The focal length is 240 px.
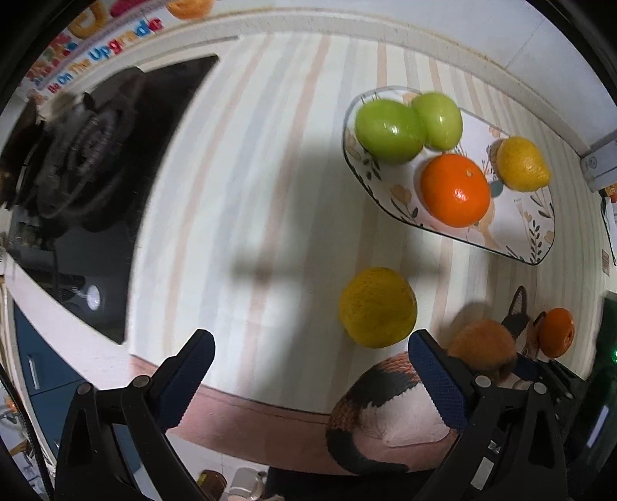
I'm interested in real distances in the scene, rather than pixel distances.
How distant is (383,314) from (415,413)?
13.4 cm

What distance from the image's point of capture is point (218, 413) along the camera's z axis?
18.4cm

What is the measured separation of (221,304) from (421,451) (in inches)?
10.33

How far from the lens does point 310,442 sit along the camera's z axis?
0.591 ft

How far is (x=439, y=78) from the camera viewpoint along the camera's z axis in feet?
0.713

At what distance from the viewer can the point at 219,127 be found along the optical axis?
0.213 metres

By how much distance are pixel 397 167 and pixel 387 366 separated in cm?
18.1

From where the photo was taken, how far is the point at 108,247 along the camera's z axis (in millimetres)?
199

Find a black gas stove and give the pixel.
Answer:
[77, 177]

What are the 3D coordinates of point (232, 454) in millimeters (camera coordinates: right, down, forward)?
(-83, 205, 179)

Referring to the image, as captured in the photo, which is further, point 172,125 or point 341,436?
point 172,125

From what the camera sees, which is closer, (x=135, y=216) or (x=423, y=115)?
(x=423, y=115)

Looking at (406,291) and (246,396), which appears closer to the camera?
(406,291)

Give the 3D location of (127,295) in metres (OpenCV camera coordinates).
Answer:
(-0.196, 0.036, 0.195)

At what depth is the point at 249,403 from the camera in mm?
185

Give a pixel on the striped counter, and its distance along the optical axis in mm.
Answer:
(251, 173), 206 mm

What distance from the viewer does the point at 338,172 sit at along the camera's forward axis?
20.4cm

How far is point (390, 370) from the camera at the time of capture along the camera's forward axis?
0.612 ft

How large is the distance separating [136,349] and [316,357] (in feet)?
0.633
